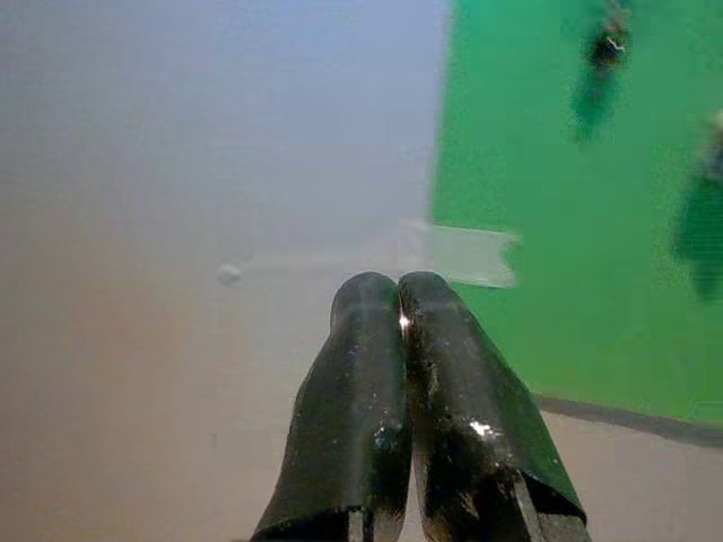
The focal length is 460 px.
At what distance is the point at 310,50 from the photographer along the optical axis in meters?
0.321

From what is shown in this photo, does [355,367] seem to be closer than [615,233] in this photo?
Yes

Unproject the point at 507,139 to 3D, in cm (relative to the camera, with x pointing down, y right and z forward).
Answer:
(-8.3, 9.6, 30.2)

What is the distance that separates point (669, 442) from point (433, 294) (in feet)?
1.216

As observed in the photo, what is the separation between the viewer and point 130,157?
0.398 metres

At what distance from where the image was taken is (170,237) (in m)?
0.414

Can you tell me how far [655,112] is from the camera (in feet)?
0.893

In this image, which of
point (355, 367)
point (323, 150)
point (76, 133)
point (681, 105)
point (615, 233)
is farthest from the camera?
point (76, 133)

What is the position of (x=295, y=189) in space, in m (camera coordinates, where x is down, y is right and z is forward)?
(-0.060, -0.052, 0.361)

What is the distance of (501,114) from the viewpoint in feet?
0.975

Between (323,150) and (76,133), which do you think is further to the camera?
(76,133)

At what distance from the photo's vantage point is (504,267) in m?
0.332

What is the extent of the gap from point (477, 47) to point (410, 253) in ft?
0.482

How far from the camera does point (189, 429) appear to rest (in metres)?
0.496

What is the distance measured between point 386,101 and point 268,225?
140 mm

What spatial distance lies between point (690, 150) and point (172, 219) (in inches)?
15.38

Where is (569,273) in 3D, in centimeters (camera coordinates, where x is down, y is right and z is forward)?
(0.6, 14.6, 32.1)

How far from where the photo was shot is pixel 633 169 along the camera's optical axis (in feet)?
0.942

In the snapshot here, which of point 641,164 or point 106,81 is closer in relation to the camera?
point 641,164

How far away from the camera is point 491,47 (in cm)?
28.6

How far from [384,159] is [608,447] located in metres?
0.290

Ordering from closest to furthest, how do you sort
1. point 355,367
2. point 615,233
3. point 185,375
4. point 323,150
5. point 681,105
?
point 355,367 < point 681,105 < point 615,233 < point 323,150 < point 185,375

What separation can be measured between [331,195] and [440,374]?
30.0 cm
